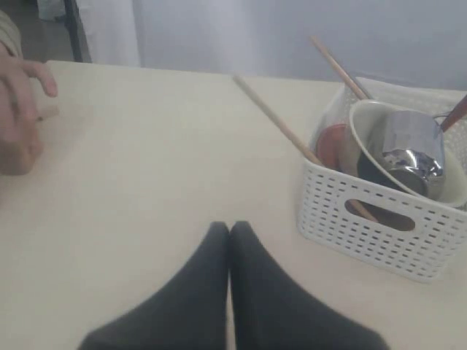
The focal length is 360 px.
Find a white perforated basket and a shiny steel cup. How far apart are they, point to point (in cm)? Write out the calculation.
White perforated basket: pixel (417, 254), depth: about 31.2 cm
Shiny steel cup: pixel (406, 144), depth: about 31.0 cm
Gap across the image: about 9.6 cm
Depth gap = 31.2 - 31.0 = 0.2 cm
Distance = sqrt(gap across the image^2 + depth gap^2) = sqrt(9.6^2 + 0.2^2) = 9.6 cm
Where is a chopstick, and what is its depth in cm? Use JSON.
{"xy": [365, 213], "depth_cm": 30.9}
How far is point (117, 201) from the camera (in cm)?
39.0
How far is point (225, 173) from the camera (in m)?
0.444
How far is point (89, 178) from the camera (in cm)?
41.7
